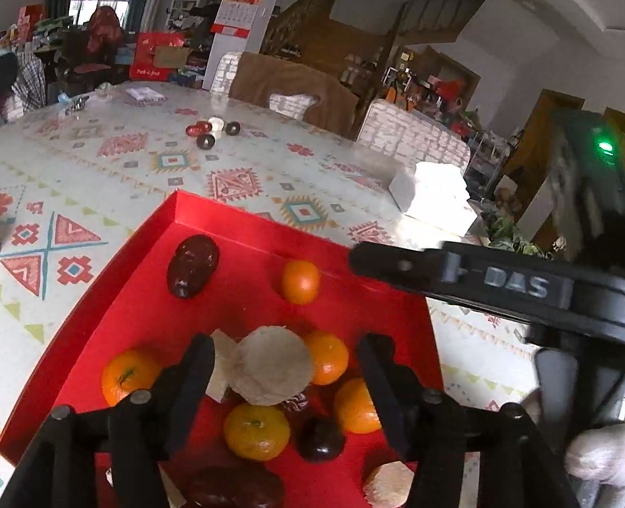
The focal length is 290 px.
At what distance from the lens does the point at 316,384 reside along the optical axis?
16.5cm

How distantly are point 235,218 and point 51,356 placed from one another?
175mm

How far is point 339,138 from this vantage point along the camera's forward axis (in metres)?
0.664

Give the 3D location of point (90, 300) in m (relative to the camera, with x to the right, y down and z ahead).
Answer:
(-0.126, 0.026, 0.130)

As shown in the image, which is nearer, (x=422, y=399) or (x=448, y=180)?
(x=422, y=399)

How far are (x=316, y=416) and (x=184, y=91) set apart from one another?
775 millimetres

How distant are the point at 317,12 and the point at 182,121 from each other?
13.071 feet

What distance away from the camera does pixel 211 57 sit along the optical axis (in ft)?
6.630

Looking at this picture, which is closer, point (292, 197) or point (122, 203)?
point (122, 203)

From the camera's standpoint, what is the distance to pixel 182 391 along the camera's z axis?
74 millimetres

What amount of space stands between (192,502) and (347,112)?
965mm

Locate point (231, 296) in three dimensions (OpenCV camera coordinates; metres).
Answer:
(-0.058, 0.031, 0.204)

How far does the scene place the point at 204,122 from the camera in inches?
16.49

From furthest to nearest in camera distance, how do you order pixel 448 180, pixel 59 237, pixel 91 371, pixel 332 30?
pixel 332 30, pixel 448 180, pixel 59 237, pixel 91 371

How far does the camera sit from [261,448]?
113mm

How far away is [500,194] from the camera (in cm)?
319.2

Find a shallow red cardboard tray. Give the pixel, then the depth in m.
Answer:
[241,237], 0.245 m

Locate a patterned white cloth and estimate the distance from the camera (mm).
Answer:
[108,164], 278 mm

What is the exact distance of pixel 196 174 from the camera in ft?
1.060
